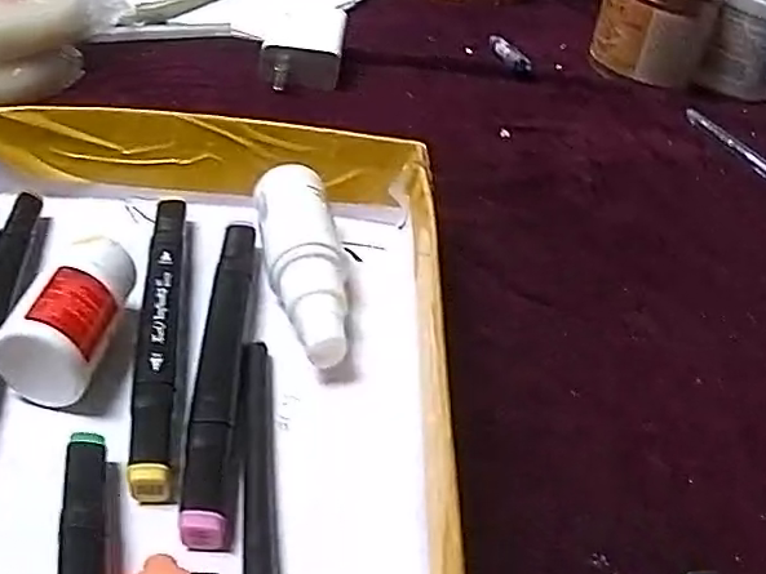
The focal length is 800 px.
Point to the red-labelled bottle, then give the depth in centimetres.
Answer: (x=67, y=321), 22 cm
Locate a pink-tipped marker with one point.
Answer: (x=222, y=386)
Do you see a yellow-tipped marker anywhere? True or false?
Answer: True.
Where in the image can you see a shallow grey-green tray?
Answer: I can't answer that: there isn't a shallow grey-green tray in the photo.
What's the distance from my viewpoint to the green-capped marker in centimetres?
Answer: 19 cm.
